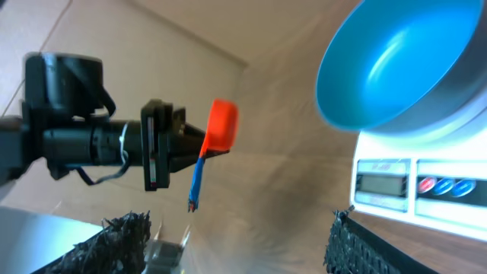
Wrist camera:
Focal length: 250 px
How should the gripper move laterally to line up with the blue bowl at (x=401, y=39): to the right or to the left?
Right

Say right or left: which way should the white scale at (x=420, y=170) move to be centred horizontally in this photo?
Left

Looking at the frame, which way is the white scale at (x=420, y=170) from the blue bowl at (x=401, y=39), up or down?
Down

